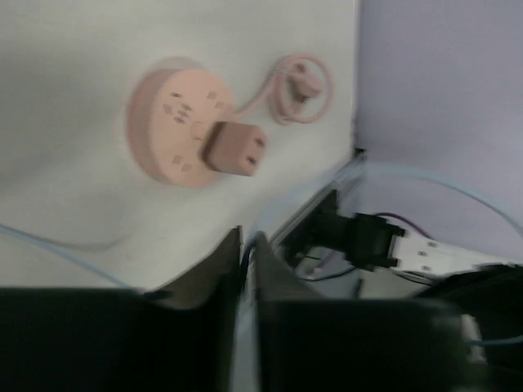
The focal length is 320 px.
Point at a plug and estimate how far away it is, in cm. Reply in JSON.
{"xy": [234, 149], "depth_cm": 26.2}
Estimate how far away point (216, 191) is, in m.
0.353
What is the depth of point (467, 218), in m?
0.706
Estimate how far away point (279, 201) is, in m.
0.476
